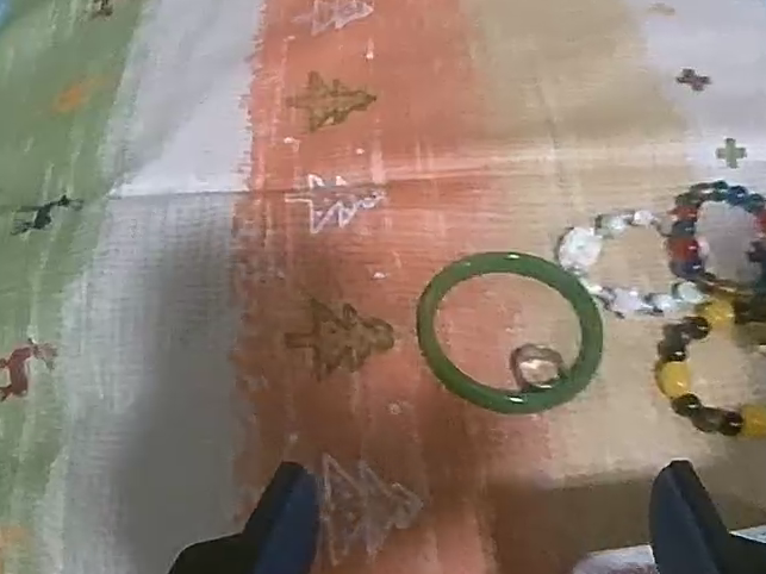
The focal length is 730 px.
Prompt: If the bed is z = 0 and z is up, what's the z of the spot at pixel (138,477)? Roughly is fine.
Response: Its height is 0in.

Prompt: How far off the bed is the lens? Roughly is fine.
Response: The camera is at 10in.

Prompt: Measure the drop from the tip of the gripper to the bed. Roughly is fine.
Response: The tips are 5in up.

